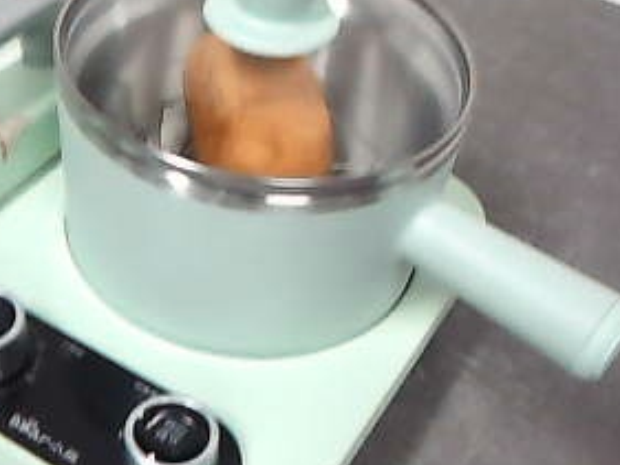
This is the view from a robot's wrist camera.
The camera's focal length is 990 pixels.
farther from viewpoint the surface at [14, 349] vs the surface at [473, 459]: the surface at [473, 459]
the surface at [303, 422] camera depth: 37 centimetres
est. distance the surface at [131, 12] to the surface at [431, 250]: 15 centimetres
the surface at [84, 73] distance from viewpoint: 38 centimetres
